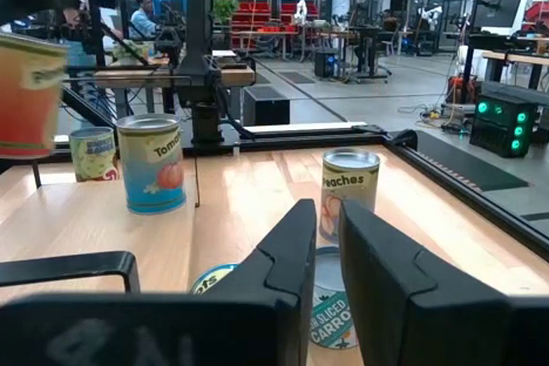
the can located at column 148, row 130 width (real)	6.3 centimetres
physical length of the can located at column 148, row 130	11.4 centimetres
